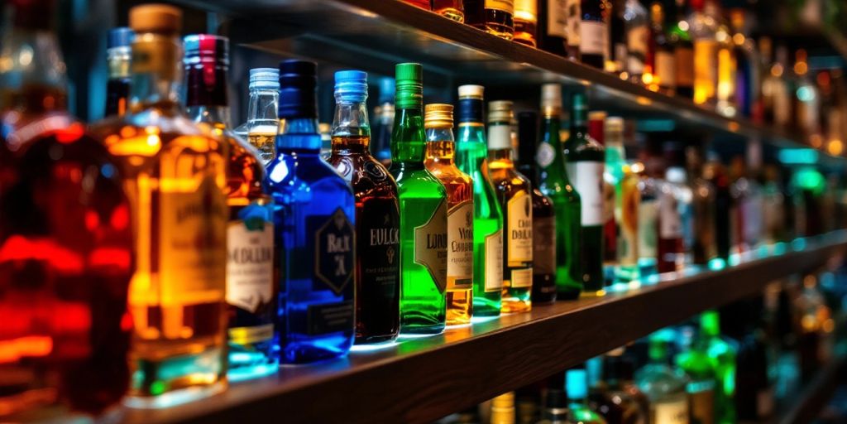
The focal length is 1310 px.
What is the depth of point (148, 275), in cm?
98.0
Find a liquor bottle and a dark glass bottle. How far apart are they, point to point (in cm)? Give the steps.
Liquor bottle: at (170, 224), depth ≈ 98.1 cm
Dark glass bottle: at (368, 213), depth ≈ 124.3 cm
Gap across the image ≈ 13.8 cm
Depth gap = 124.3 - 98.1 = 26.2 cm
Straight-line distance = √(gap across the image² + depth gap²) = √(13.8² + 26.2²) = 29.6 cm
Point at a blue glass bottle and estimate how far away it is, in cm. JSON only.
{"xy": [311, 228], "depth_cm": 113.0}
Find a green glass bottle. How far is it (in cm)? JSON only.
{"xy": [417, 211], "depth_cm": 133.7}
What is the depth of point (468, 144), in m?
1.506
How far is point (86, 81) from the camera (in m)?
1.350
